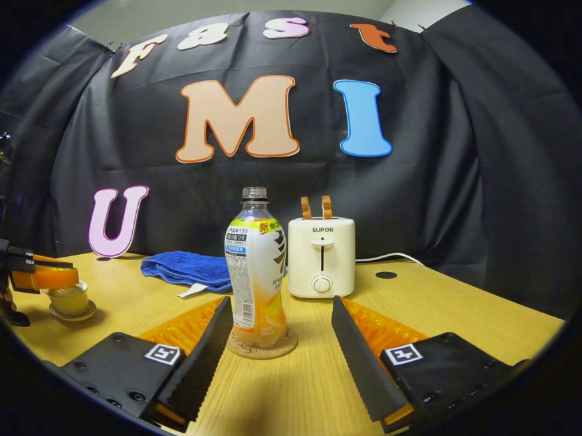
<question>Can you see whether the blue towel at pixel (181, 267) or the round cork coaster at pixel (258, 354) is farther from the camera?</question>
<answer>blue towel</answer>
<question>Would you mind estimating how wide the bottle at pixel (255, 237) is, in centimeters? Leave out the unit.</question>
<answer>5.0</answer>
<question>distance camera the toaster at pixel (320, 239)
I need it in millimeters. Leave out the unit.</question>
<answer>315</answer>
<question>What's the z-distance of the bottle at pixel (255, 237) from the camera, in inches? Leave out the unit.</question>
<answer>6.8</answer>
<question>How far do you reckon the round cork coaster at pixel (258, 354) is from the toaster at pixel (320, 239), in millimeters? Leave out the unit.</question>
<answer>202</answer>
